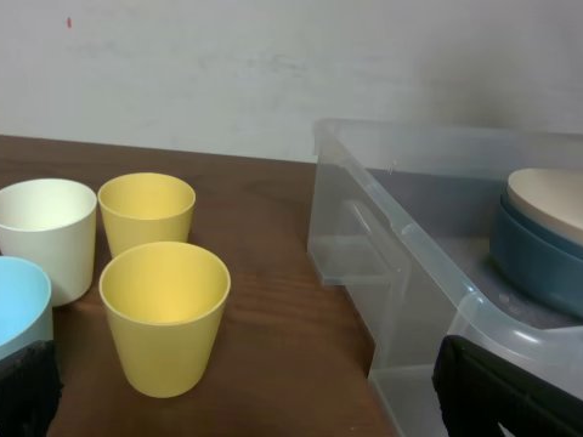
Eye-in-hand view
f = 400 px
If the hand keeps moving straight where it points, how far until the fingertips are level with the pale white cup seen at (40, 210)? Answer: The approach depth from the fingertips to the pale white cup seen at (40, 210) is about 0.22 m.
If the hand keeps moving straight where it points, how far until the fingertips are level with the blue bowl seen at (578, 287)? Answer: The approach depth from the fingertips to the blue bowl seen at (578, 287) is about 0.20 m.
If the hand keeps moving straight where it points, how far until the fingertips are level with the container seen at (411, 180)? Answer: The approach depth from the fingertips to the container seen at (411, 180) is about 0.31 m.
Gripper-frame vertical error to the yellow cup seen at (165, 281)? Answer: The up/down offset of the yellow cup seen at (165, 281) from the tool axis, in gripper coordinates, is 0.09 m down.
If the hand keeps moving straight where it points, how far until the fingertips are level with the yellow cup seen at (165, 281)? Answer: The approach depth from the fingertips to the yellow cup seen at (165, 281) is about 0.16 m.
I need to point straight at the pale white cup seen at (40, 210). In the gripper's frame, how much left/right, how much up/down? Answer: The in-plane displacement from the gripper axis to the pale white cup seen at (40, 210) amounts to 0.16 m to the left and 0.06 m down.
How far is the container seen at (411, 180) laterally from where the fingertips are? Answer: To line the gripper up with the container seen at (411, 180), it needs to move 0.18 m to the right.
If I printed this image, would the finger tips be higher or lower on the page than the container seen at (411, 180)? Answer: The finger tips are lower in the image.
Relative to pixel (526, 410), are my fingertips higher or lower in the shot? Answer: The fingertips are higher in the shot.
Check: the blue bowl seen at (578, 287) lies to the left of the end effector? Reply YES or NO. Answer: NO
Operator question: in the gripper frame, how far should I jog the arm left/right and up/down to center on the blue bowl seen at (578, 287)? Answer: In the tool frame, pointing the fingers straight at the blue bowl seen at (578, 287) calls for a shift of 0.29 m to the right and 0.13 m down.
